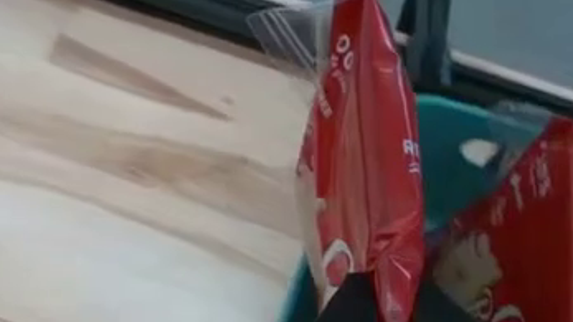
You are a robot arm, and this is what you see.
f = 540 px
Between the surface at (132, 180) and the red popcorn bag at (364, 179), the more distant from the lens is the surface at (132, 180).
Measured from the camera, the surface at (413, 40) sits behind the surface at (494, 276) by 150 millimetres.
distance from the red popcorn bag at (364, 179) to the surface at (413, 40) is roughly 194 millimetres
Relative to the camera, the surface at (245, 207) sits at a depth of 257 millimetres.
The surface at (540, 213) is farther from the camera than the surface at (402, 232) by 34 millimetres.
